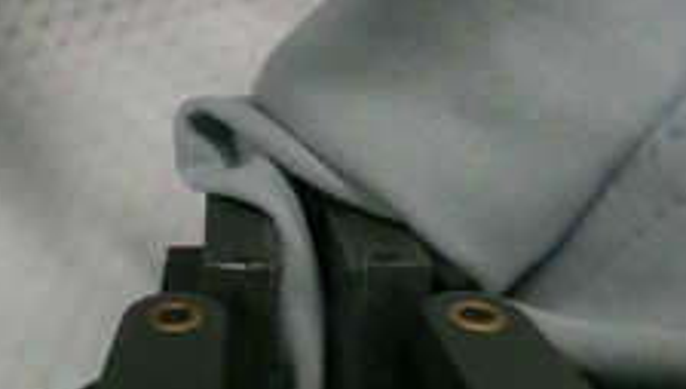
How far is point (516, 75) to point (663, 136) (meters)? Just the number. Answer: 0.018
Any idea how far point (271, 212) is from point (326, 157) (meters)? Just the number. Answer: 0.010
How far is point (485, 108) from me, looking through this camera (meters)? Just the number. Answer: 0.082
Quick one: depth of point (271, 212) (meters)? Just the number. Answer: 0.085
how far away is point (516, 75) from the camera in this shot
(Unit: meters) Just the number. Answer: 0.081
Please compute the straight-line distance between point (485, 108) and point (592, 84). (Unit: meters) Just the number. Answer: 0.012
Point (326, 157) is how far from the camera (meters)? Just the number. Answer: 0.085
So how far away from us is point (663, 136) in this picture (meters)? Just the number. Answer: 0.083
